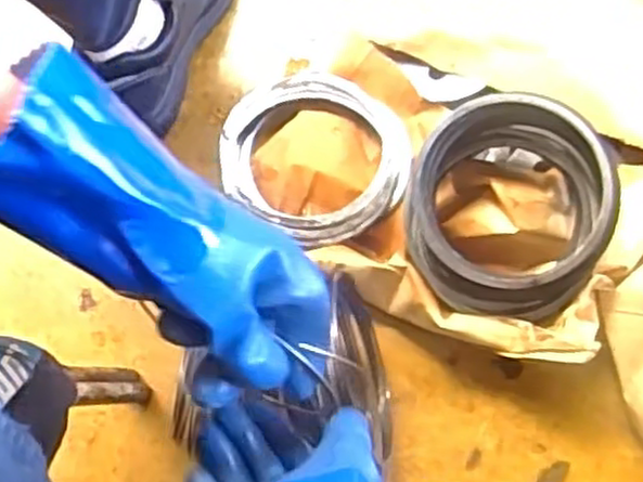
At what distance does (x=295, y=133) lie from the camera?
31.58 inches

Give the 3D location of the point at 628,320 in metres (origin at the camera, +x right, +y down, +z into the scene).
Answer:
(0.268, 0.069, 0.688)

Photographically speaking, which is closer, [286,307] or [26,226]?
[26,226]

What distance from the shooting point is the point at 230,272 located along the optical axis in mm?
432

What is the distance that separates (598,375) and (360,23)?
16.63 inches

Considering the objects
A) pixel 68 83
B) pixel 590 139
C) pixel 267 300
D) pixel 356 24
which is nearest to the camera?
pixel 68 83

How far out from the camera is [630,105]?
73.8 centimetres

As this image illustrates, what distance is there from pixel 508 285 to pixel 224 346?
307 millimetres

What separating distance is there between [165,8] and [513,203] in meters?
0.366

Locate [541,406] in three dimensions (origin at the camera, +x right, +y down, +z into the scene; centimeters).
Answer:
(20.3, 15.3, 73.2)

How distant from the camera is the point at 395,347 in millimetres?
752

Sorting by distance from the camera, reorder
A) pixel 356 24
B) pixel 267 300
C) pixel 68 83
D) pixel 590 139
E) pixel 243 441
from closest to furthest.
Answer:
pixel 68 83
pixel 267 300
pixel 243 441
pixel 590 139
pixel 356 24

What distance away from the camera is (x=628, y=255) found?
738 mm

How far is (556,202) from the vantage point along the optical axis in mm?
739

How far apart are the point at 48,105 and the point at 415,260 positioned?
426 mm

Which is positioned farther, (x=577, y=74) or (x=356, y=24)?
(x=356, y=24)

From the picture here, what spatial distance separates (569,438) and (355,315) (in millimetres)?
232

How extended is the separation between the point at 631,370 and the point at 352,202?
295mm

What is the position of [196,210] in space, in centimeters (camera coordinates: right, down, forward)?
(-6.5, -1.6, 42.3)

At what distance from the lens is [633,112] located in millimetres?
736

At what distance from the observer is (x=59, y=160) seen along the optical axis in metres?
0.368

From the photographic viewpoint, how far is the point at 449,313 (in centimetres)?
70.2

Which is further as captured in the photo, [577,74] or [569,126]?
[577,74]
